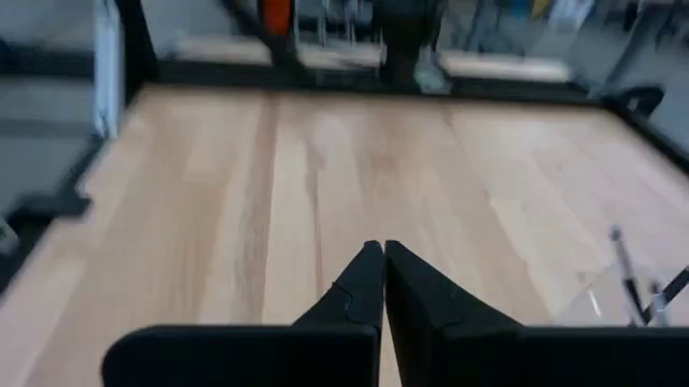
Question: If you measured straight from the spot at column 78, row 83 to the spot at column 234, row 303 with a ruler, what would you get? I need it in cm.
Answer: 39.3 cm

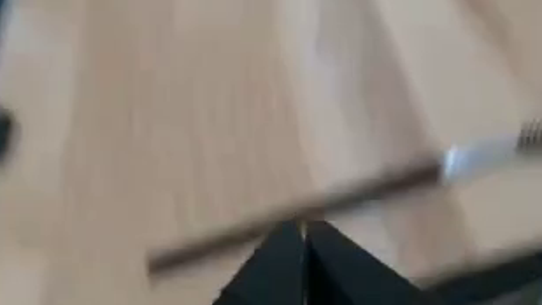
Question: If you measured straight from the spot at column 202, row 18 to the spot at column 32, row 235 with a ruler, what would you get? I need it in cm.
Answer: 12.6 cm

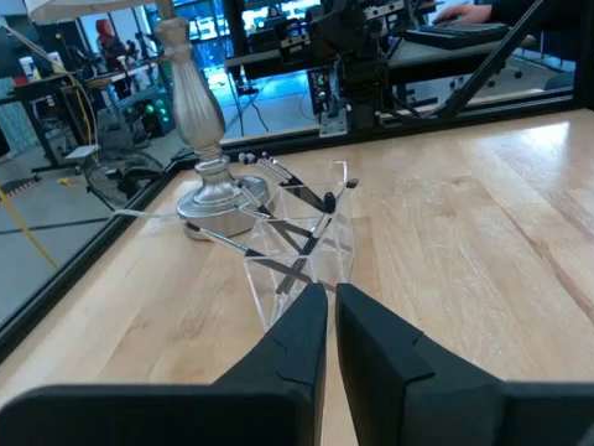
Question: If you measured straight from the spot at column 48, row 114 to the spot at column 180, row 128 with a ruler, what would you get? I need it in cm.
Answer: 500.0 cm

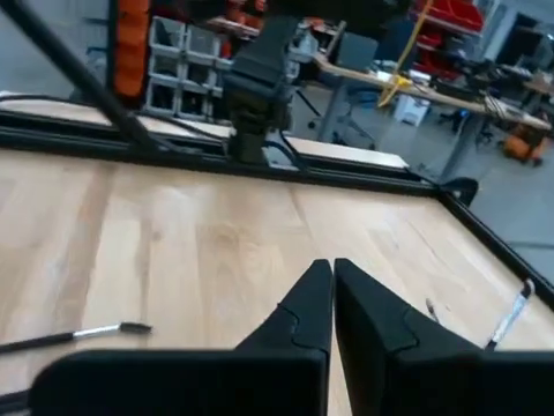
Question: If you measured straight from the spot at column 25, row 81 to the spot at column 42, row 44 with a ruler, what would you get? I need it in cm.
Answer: 265.5 cm

